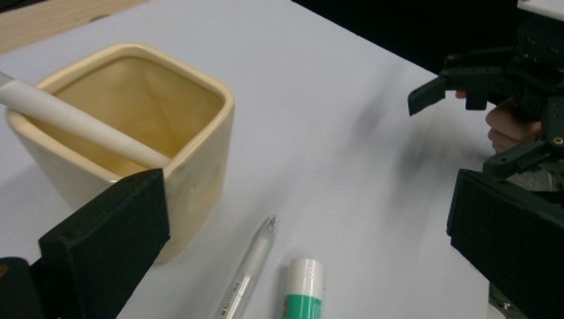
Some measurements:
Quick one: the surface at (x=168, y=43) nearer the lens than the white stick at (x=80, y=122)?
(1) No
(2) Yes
1
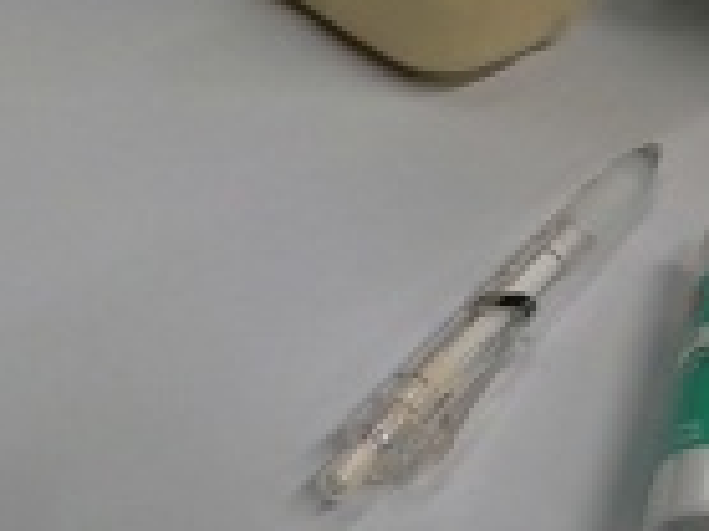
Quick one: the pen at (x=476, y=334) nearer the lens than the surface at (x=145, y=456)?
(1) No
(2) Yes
1
